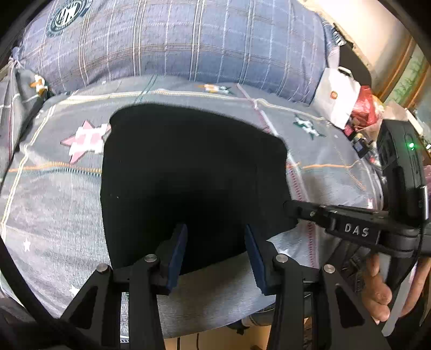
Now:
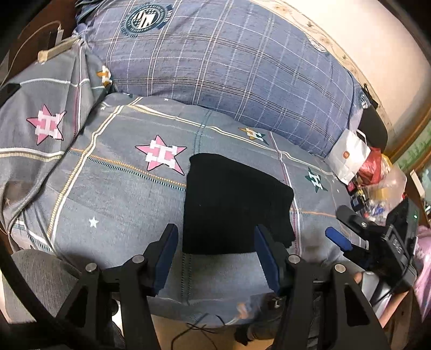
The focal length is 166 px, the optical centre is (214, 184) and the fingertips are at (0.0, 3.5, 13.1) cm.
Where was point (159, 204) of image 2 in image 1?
[84, 203]
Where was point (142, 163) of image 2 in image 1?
[65, 159]
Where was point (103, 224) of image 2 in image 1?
[34, 245]
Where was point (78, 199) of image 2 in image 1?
[14, 223]
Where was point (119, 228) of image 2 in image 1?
[48, 246]
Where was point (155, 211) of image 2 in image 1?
[81, 214]
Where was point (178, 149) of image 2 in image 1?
[109, 127]
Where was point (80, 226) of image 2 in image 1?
[17, 253]
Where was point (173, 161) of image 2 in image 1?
[100, 143]
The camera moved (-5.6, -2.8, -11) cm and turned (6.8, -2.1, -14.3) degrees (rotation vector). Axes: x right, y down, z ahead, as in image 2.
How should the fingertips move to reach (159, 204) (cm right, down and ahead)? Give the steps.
Same point in image 1: (84, 203)
Lens distortion: too large to triangulate
Depth by eye ≈ 25.4 cm
Right of the camera ≈ -8.9 cm
Down from the camera ≈ 3.1 cm
From the fingertips = (right, down, depth) - fingertips = (-8.9, 3.1, 25.4) - (0.0, 3.5, 13.1) = (-8.9, -0.4, 12.3) cm
Between the fingers? no
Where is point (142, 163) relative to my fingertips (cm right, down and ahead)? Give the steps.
Same point in image 1: (65, 159)
Lens distortion: too large to triangulate
Depth by eye ≈ 28.2 cm
Right of the camera ≈ -13.3 cm
Down from the camera ≈ -3.9 cm
From the fingertips = (right, down, depth) - fingertips = (-13.3, -3.9, 28.2) - (0.0, 3.5, 13.1) = (-13.3, -7.4, 15.1) cm
Between the fingers? no
